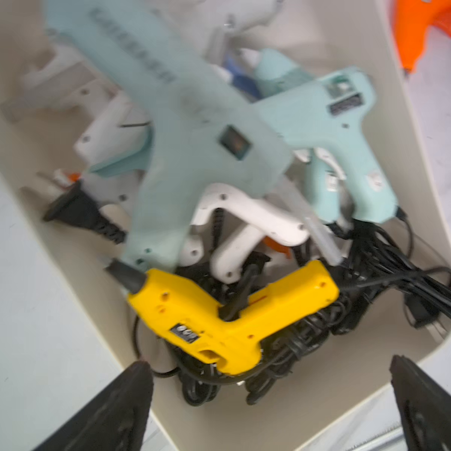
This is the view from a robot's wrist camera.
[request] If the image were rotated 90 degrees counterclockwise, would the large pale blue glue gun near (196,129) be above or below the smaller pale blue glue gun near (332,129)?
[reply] below
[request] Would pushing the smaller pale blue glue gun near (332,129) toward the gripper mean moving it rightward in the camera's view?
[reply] no
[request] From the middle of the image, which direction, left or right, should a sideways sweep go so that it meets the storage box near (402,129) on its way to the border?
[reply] right
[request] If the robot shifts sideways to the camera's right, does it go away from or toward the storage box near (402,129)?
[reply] toward
